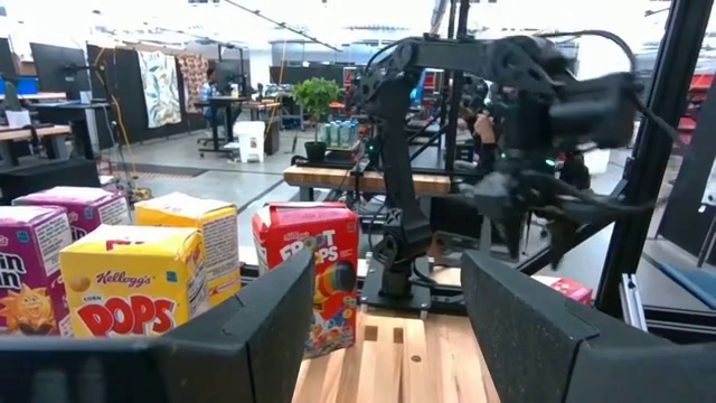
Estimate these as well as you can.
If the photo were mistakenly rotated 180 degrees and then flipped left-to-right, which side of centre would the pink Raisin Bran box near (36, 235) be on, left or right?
left
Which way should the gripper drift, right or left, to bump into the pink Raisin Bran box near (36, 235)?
left
